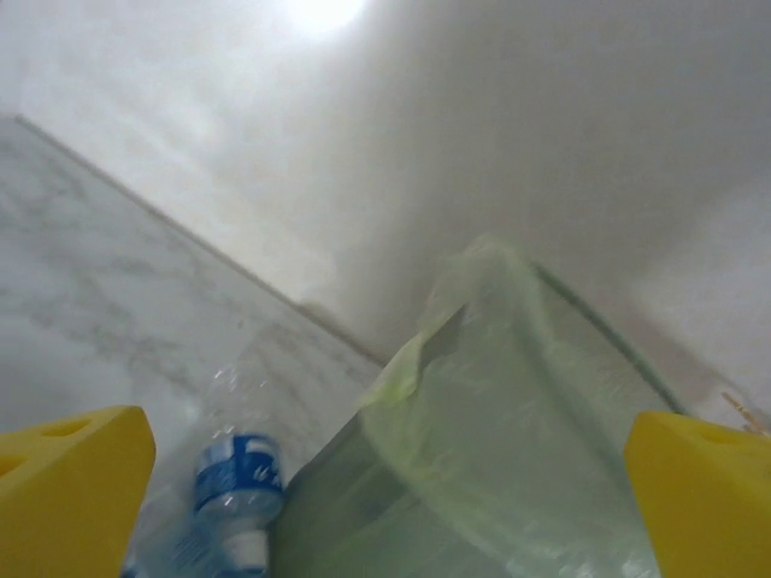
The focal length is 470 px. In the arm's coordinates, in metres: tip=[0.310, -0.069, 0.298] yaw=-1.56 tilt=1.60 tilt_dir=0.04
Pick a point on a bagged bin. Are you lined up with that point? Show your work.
Bagged bin: pixel (477, 463)
Spot straight below the gripper: below the picture
Offset right in the picture ≈ 0.099 m
Offset up in the picture ≈ 0.088 m
Picture right, in the arm's axes = (cos(yaw), sin(yaw)) = (cos(-1.56), sin(-1.56)) = (0.011, -1.000)
Picture up, in the arm's axes = (-sin(yaw), cos(yaw)) = (1.000, 0.011)
Move = offset right × picture right + offset up × picture up = 0.099 × (0.011, -1.000) + 0.088 × (1.000, 0.011) = (0.089, -0.098) m
Target = tip + move = (0.310, -0.069) + (0.089, -0.098) = (0.399, -0.167) m
Distance to move = √(0.089² + (-0.098)²) = 0.132 m
Lined up (within 0.02 m)? 0.132 ≥ 0.02, so no
